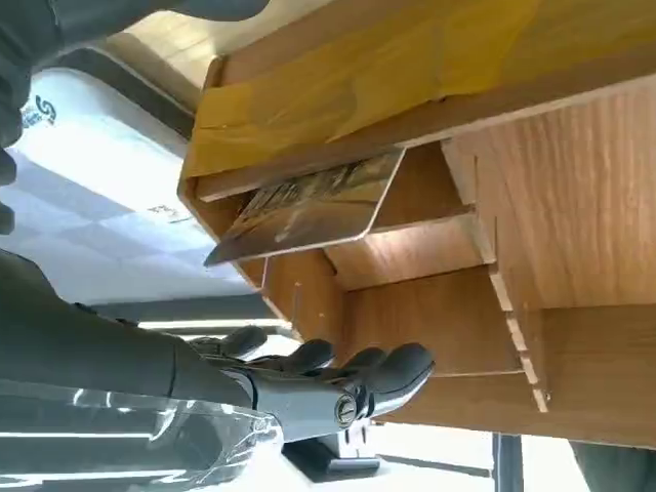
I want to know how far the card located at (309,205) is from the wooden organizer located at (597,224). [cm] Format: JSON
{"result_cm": 12.8}
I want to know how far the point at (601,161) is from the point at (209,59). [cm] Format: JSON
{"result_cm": 16.0}
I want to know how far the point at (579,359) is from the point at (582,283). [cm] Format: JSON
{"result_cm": 3.6}
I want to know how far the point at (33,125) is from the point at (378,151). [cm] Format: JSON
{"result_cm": 17.0}
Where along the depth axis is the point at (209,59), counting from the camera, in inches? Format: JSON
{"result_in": 7.5}
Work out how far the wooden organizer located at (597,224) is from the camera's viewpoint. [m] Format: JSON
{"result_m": 0.181}
